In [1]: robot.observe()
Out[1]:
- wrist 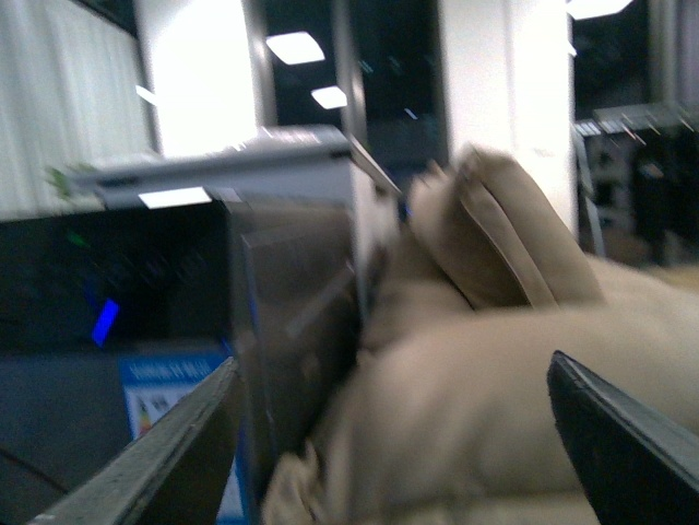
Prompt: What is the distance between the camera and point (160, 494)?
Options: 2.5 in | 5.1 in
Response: 2.5 in

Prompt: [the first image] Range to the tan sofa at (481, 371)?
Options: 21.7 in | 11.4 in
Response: 11.4 in

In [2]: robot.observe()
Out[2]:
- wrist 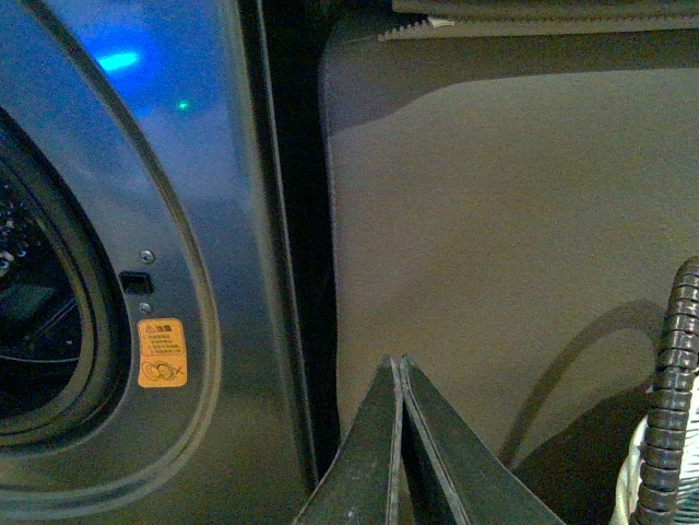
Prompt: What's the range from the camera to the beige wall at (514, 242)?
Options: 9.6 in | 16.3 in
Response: 9.6 in

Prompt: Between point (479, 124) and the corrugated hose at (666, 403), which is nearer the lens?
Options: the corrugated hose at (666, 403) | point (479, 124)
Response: the corrugated hose at (666, 403)

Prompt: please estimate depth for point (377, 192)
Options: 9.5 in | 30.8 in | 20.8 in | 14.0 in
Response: 9.5 in

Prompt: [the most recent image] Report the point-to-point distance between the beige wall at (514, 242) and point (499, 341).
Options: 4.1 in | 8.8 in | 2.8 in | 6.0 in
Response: 2.8 in

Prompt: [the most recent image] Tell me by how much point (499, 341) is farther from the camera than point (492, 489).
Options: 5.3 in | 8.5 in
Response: 8.5 in

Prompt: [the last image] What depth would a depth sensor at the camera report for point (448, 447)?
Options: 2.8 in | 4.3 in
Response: 2.8 in

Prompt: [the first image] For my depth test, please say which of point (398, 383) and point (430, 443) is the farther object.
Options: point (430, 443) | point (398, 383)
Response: point (398, 383)

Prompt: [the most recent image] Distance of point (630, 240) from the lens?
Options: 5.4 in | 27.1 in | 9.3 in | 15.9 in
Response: 9.3 in

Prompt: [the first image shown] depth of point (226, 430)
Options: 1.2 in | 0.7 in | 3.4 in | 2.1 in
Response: 3.4 in

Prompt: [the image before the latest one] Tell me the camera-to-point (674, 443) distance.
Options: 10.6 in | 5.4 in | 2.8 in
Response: 2.8 in

